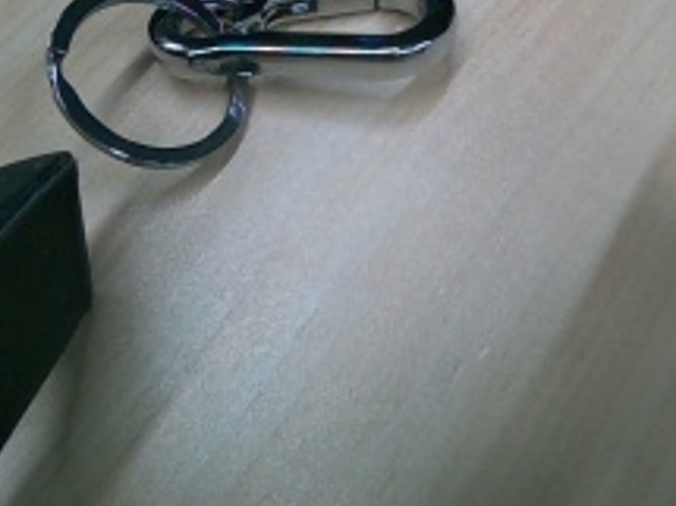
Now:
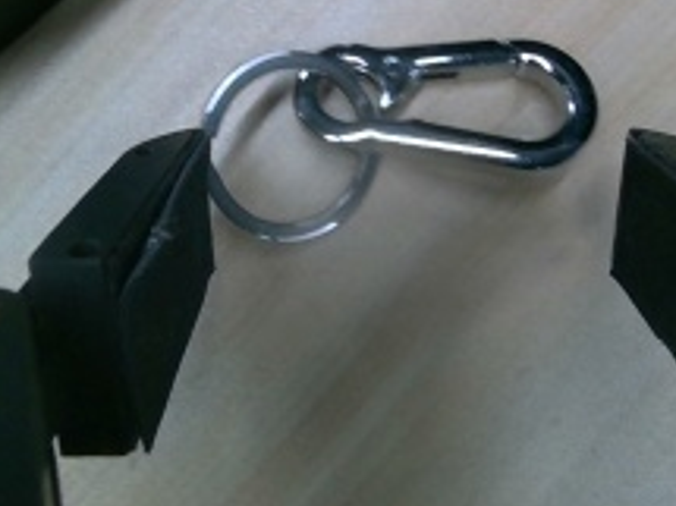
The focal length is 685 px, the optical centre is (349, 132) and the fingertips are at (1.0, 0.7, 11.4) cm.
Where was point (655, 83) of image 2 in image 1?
[525, 1]
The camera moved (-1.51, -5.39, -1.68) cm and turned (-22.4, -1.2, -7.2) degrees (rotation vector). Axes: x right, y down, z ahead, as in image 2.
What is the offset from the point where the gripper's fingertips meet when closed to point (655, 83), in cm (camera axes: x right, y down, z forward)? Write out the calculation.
Same point in image 1: (525, 1)
Lens distortion: small
With the camera's turn undone = (525, 1) rotated by (22.4, 1.2, 7.2) degrees = (608, -287)
Shift in y = -287 - 83 = -370 px
Pixels from centre = -287 - 132 = -419 px
Depth = (focal length * move down - pixels from centre * move ahead) / shift = (685 * (-5.39) - (-419) * (-1.68)) / (-370) = (-3692.15 - 703.92) / (-370) = -4396.07 / (-370) = 11.9 cm
Right of the camera = (x - centre x) * depth / focal length = (655 - 349) * 11.9 / 685 = 5.3 cm
Down from the camera = (y - centre y) * depth / focal length = (83 - 132) * 11.9 / 685 = -0.9 cm
From the fingertips = (right, down, depth) - fingertips = (5.3, -0.9, 11.9) - (1.0, 0.7, 11.4) = (4.3, -1.6, 0.5) cm
If I closed now, would that point be between the fingertips? maybe
